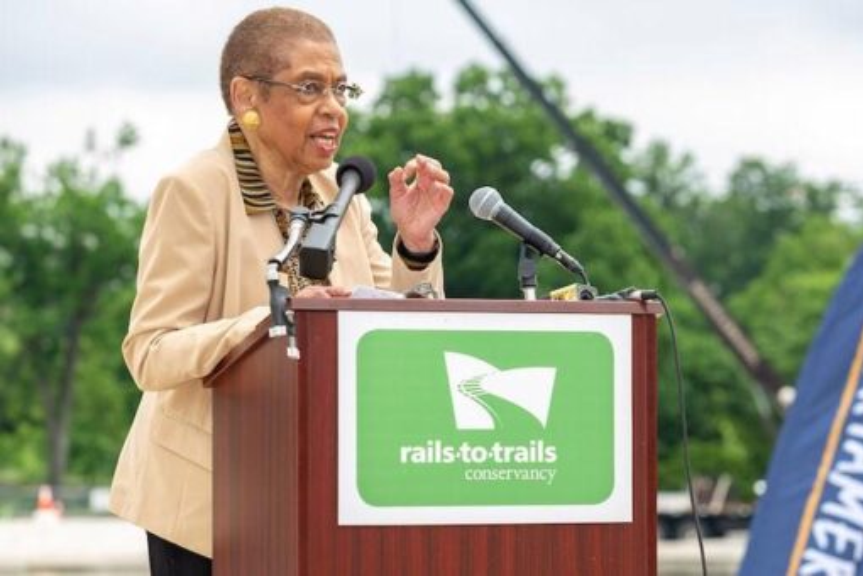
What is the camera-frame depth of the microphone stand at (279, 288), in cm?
573.4
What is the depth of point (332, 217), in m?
6.24
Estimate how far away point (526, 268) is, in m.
6.85
